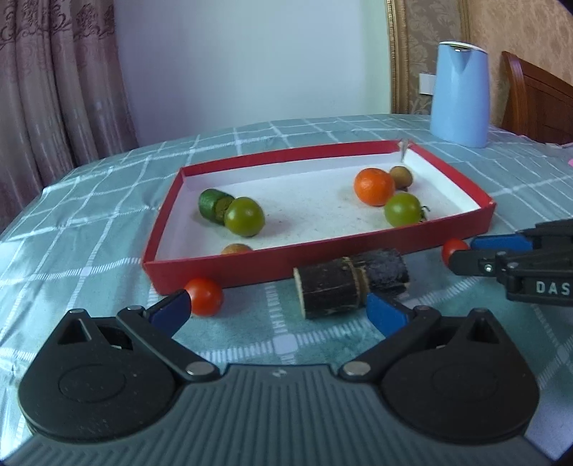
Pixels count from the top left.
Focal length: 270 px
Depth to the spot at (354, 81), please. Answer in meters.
1.012

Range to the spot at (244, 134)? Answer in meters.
0.566

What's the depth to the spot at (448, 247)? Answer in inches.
7.1

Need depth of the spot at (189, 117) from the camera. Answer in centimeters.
113.8

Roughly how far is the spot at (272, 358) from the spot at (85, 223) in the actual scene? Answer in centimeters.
31.4

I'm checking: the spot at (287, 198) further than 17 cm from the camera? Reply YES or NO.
YES

